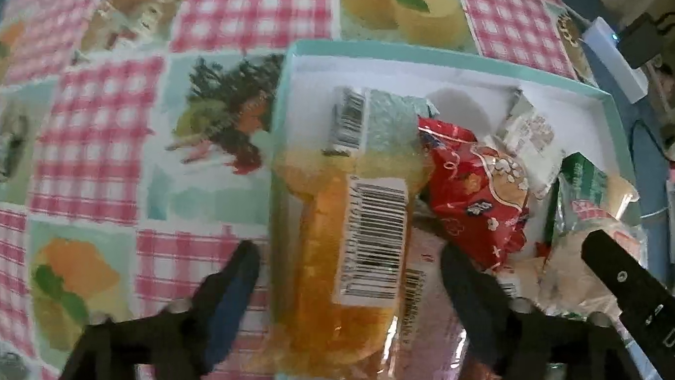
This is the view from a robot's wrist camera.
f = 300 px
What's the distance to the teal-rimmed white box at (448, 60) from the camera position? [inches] Approximately 7.1 in
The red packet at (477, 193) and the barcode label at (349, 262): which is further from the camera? The red packet
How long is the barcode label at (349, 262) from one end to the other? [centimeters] Approximately 4.8 cm
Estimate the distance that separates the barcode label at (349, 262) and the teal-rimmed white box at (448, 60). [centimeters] Approximately 14.5 cm
